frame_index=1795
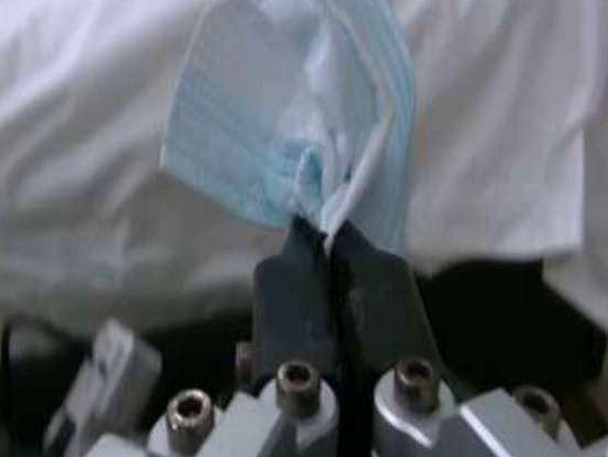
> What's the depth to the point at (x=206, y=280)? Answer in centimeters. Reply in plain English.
Depth: 41.2 centimeters.
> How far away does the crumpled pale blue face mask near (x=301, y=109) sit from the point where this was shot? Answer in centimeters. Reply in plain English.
Roughly 13.5 centimeters.
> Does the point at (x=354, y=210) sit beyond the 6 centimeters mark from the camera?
yes
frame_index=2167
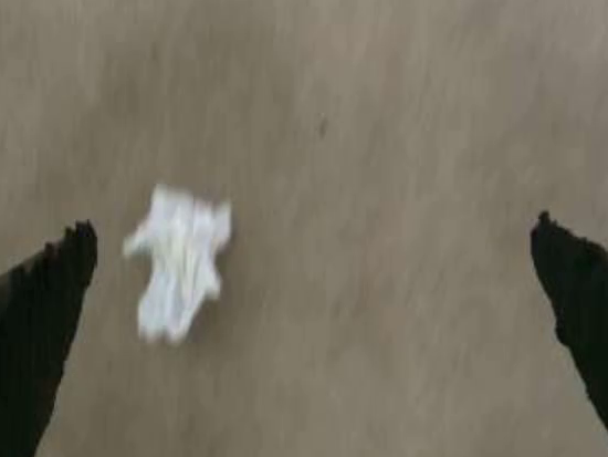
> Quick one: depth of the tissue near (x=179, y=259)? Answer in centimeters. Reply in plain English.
Roughly 42.3 centimeters.
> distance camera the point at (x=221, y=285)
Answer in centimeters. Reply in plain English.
About 43.0 centimeters from the camera.
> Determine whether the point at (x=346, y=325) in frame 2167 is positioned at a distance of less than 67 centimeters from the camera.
yes
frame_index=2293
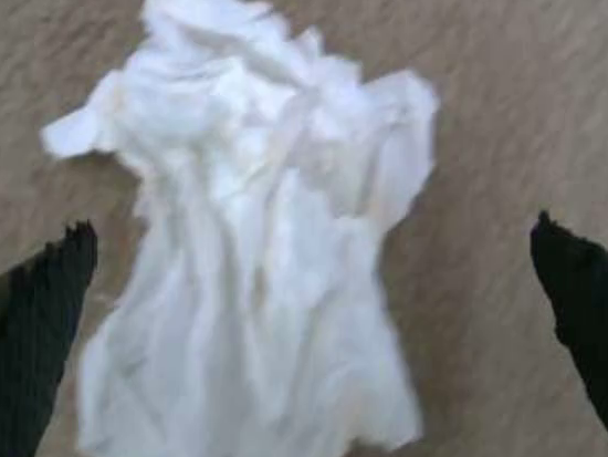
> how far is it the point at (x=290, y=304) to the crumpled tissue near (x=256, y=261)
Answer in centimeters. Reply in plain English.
Looks like 1.1 centimeters.
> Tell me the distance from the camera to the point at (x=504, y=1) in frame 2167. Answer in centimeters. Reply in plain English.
The camera is 45.9 centimeters from the point at (x=504, y=1) in frame 2167.
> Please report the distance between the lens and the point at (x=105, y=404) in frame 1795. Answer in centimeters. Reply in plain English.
Around 30.7 centimeters.
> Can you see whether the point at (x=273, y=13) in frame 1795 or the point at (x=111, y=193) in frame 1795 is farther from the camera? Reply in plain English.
Farther: the point at (x=111, y=193) in frame 1795
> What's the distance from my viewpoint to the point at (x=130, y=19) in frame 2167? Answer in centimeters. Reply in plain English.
Close to 52.6 centimeters.
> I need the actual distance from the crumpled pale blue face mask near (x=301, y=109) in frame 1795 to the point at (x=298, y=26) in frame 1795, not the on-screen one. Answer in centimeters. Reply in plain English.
roughly 1.5 centimeters
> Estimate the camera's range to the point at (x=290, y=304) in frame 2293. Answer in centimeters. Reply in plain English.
Its depth is about 12.3 centimeters.
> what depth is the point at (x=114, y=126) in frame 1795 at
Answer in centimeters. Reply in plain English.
Around 35.2 centimeters.
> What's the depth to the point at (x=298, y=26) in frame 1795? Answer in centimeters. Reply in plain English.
The point at (x=298, y=26) in frame 1795 sits about 13.5 centimeters away.
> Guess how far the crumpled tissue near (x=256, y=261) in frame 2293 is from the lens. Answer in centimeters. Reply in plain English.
The crumpled tissue near (x=256, y=261) in frame 2293 sits about 12.5 centimeters away.
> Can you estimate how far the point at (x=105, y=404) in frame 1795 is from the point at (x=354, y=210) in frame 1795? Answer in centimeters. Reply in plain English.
Looks like 23.0 centimeters.
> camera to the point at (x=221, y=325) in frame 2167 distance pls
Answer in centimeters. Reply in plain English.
Close to 42.0 centimeters.
